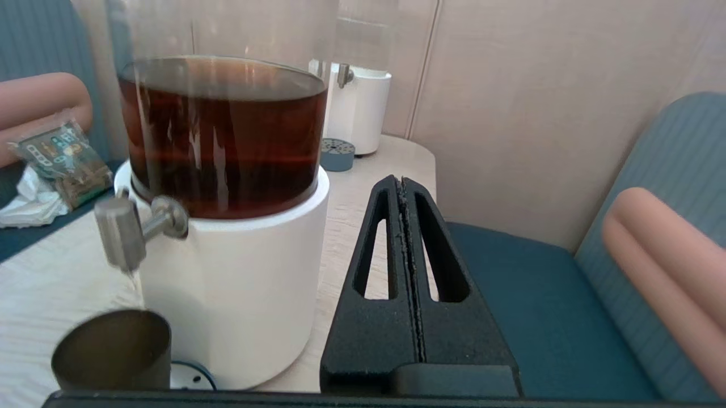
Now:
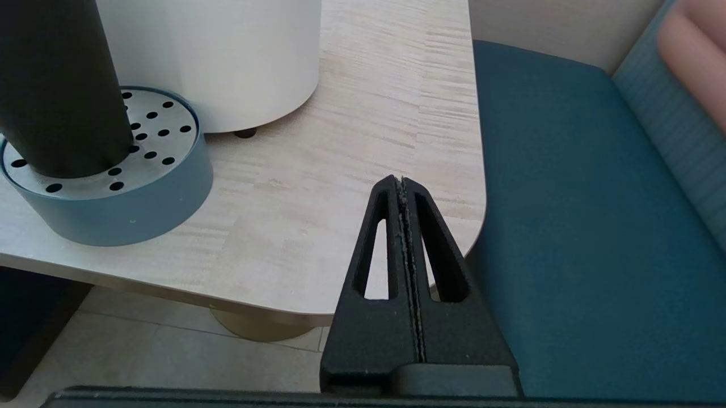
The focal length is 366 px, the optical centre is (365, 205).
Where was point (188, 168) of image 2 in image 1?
out of view
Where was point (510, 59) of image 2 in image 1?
[483, 239]
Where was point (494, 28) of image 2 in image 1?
[467, 211]
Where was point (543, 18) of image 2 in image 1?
[508, 206]
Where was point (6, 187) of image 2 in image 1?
out of view
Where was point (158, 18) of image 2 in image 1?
[201, 329]
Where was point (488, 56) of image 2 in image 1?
[464, 237]
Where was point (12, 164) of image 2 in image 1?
out of view
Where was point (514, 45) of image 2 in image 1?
[486, 224]
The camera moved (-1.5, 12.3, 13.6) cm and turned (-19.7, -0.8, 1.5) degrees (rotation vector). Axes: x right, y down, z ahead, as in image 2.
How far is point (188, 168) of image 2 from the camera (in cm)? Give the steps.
Match in image 1: out of view, so can't triangulate
Depth by eye ≈ 25.4 cm
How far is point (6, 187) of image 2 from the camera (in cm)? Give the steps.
Match in image 1: out of view, so can't triangulate
Depth by eye ≈ 27.4 cm
